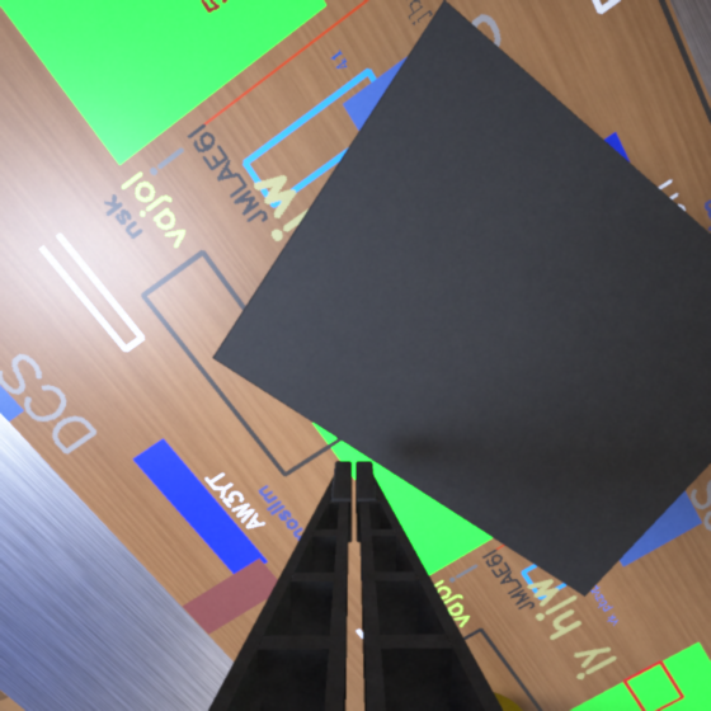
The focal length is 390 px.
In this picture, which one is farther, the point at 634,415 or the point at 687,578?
the point at 687,578

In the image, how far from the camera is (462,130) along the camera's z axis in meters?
0.122

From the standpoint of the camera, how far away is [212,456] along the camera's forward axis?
0.165 metres

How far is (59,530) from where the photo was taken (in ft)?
0.560

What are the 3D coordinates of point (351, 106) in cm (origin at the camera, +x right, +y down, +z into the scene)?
(-0.2, -8.8, 13.9)

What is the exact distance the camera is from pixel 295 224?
14.7cm

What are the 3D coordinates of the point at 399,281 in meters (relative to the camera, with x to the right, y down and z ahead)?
(0.015, -0.025, 0.131)

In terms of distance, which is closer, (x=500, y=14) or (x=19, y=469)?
(x=500, y=14)

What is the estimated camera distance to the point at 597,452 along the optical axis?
0.482 ft

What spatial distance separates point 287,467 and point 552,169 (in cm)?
14.7

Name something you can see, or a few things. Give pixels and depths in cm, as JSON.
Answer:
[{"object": "box", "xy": [495, 312], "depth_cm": 13.4}]

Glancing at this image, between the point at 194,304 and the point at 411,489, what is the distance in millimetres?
118

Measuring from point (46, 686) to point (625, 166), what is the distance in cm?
32.6

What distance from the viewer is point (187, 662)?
18.8 cm

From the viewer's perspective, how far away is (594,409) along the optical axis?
0.469ft

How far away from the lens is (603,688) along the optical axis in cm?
19.8

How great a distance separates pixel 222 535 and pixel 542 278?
0.544 ft

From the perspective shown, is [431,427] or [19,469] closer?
[431,427]
